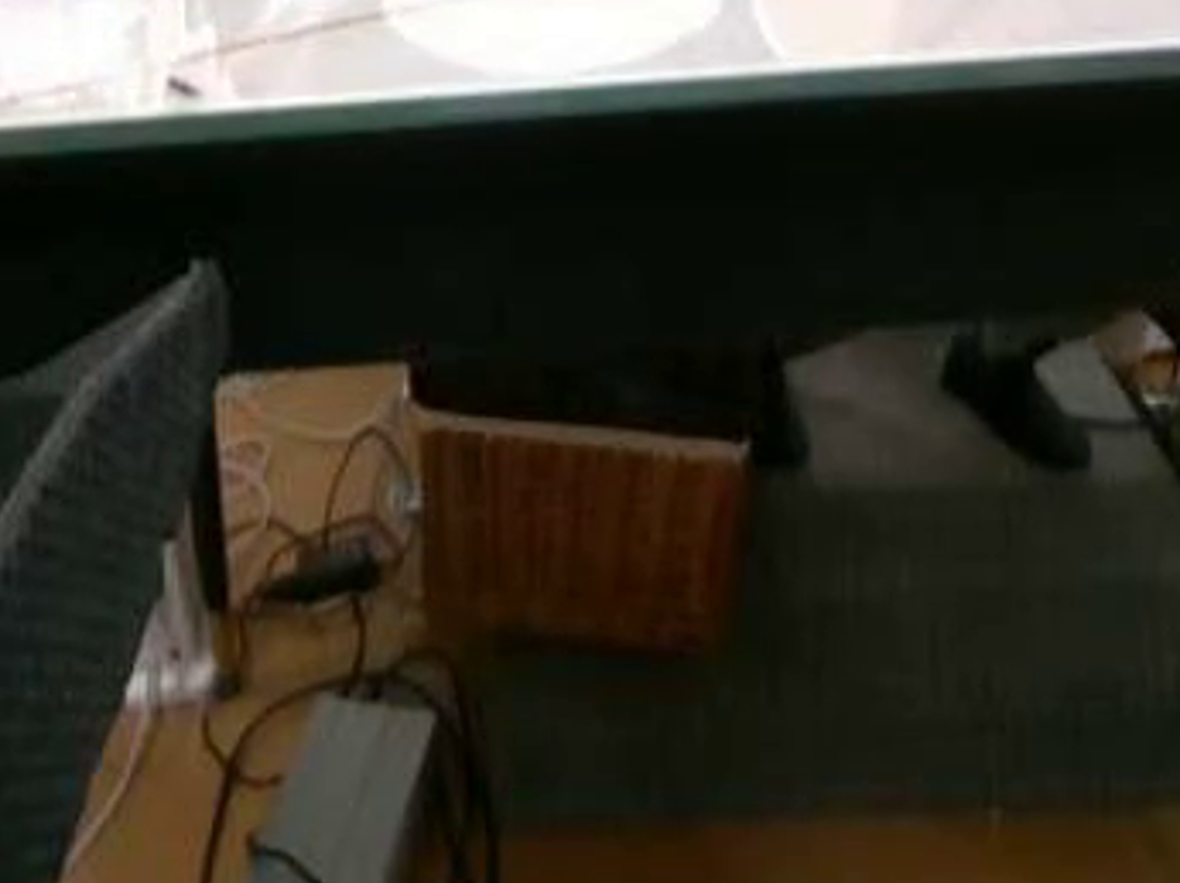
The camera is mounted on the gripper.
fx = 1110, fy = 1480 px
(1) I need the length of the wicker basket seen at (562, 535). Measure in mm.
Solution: 299 millimeters
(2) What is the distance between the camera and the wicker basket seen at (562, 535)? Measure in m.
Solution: 1.054 meters
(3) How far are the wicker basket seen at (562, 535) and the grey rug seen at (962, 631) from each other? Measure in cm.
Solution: 40.8 centimeters
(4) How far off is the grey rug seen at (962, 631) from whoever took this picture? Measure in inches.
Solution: 43.4 inches
